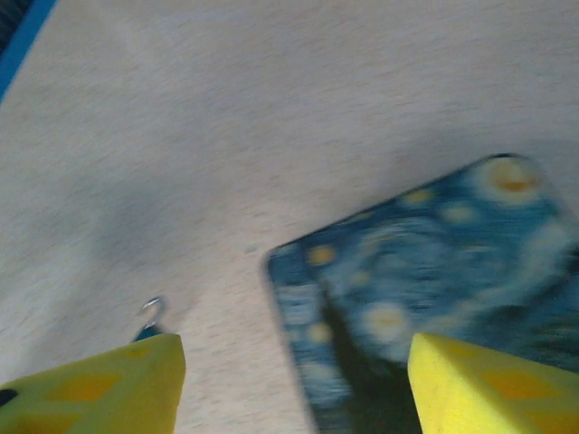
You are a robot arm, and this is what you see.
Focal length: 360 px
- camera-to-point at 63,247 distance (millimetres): 387
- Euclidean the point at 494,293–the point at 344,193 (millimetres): 154
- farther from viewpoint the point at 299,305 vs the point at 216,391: point at 216,391
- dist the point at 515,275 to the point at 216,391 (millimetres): 236
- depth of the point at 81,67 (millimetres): 484
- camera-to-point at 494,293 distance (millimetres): 190
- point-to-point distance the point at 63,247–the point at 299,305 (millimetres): 308
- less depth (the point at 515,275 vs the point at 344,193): point at 515,275
